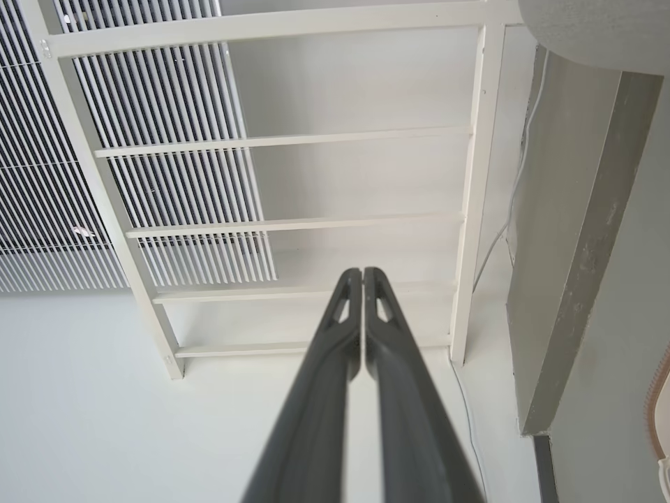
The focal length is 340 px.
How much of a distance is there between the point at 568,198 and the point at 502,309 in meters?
0.45

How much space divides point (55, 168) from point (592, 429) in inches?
58.60

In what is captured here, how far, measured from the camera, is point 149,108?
0.77 m

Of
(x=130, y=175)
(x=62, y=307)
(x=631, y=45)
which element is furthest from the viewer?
(x=62, y=307)

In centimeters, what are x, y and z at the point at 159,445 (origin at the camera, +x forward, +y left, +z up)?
(102.2, 51.7, -57.3)

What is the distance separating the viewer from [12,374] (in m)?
1.13

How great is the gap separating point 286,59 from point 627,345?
98.9 cm

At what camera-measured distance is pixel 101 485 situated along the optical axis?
1.00m

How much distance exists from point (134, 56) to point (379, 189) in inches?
26.30

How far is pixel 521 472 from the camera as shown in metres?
0.90

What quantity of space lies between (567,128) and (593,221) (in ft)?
0.64

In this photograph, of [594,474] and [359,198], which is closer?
[594,474]

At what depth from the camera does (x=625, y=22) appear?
7.93 inches

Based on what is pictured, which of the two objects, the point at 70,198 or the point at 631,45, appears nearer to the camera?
the point at 631,45

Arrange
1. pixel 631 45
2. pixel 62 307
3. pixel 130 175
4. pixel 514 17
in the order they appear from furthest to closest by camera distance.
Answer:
pixel 62 307, pixel 130 175, pixel 514 17, pixel 631 45

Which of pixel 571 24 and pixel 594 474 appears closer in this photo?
pixel 571 24

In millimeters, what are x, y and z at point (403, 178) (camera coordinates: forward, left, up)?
(1000, -204, 215)

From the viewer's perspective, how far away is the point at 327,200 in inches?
41.26

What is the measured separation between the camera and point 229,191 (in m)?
0.86

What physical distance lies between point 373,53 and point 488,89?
0.35 metres

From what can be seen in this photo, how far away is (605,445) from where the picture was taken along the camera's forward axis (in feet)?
2.25

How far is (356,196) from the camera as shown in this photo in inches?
40.75

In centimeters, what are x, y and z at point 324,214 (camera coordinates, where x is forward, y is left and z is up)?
(107.0, 2.9, 11.4)
